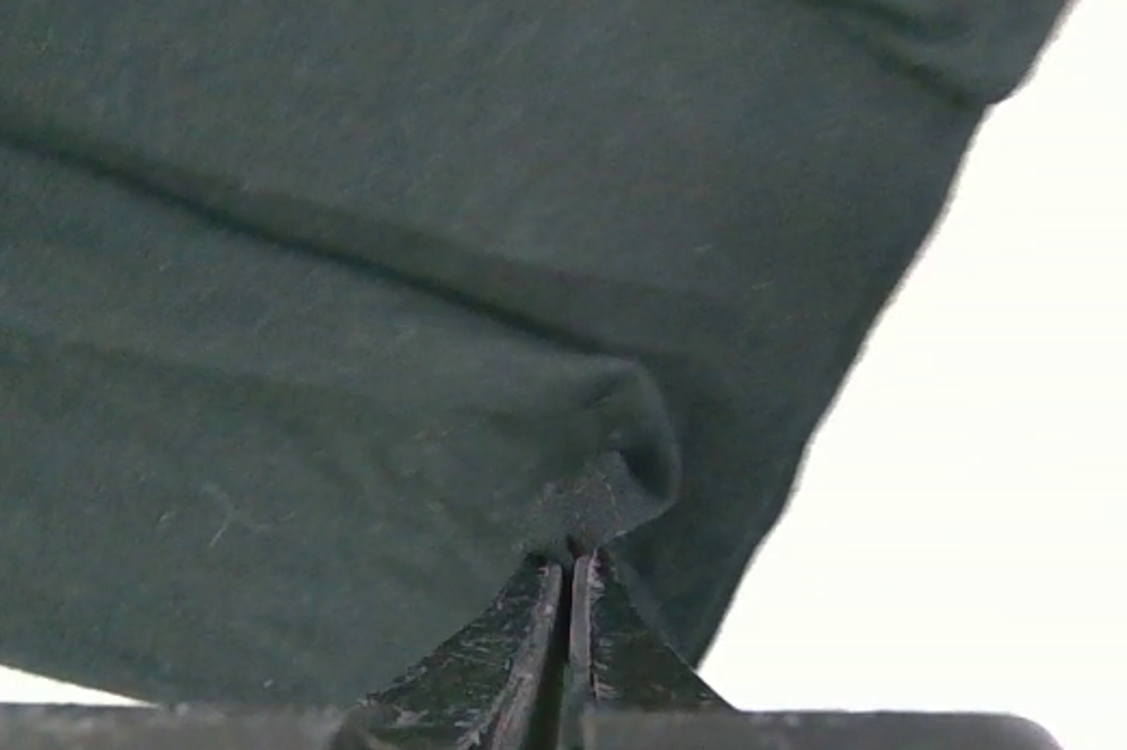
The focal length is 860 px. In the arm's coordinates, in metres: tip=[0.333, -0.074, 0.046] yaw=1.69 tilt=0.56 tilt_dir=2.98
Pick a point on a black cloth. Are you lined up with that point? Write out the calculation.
Black cloth: pixel (341, 278)
Where the gripper would land: (553, 491)
Gap right in the image ~ -0.039 m
Gap up in the image ~ 0.045 m
Image right, in the arm's axes = (cos(yaw), sin(yaw)) = (cos(1.69), sin(1.69)) = (-0.119, 0.993)
Image up, in the arm's axes = (-sin(yaw), cos(yaw)) = (-0.993, -0.119)
Move = gap right * image right + gap up * image up = -0.039 * (-0.119, 0.993) + 0.045 * (-0.993, -0.119) = (-0.040, -0.044) m
New position = tip + move = (0.333, -0.074) + (-0.040, -0.044) = (0.293, -0.118) m
Distance to move = sqrt((-0.040)**2 + (-0.044)**2) = 0.059 m
Lined up (within 0.02 m)? 0.059 >= 0.02, so no
